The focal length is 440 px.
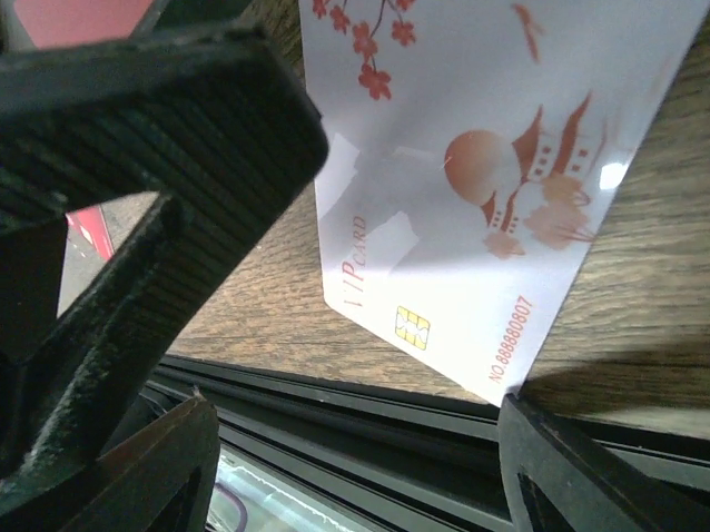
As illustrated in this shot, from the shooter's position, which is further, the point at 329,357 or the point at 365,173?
the point at 329,357

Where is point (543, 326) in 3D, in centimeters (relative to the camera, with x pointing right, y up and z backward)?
(3.3, -1.1, -7.6)

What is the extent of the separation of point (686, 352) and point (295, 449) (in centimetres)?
20.1

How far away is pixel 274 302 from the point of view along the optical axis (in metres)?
0.14

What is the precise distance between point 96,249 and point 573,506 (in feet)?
0.85

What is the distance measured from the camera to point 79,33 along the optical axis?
11.9 cm

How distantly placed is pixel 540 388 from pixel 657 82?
0.193 ft

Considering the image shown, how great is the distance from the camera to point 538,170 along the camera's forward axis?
2.41 inches

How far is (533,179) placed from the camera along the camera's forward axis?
0.204 feet

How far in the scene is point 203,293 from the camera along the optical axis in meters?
0.05

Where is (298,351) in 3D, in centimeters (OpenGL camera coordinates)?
(-1.9, -2.9, -14.8)

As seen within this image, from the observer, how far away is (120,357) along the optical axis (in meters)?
0.05

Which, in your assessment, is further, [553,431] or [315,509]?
[315,509]

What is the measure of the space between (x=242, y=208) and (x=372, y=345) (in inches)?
3.06

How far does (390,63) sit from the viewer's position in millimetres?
66

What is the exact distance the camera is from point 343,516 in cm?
22.6

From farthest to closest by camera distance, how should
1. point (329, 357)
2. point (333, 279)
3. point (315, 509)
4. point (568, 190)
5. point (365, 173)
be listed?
point (315, 509)
point (329, 357)
point (333, 279)
point (365, 173)
point (568, 190)

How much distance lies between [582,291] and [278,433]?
0.19m

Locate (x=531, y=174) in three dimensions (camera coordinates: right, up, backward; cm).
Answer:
(2.5, 1.3, -6.2)

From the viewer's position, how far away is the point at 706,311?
0.189ft

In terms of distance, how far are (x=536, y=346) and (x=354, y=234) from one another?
0.140 feet

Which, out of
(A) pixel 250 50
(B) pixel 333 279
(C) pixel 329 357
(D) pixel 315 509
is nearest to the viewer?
(A) pixel 250 50

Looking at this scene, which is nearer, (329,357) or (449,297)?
(449,297)
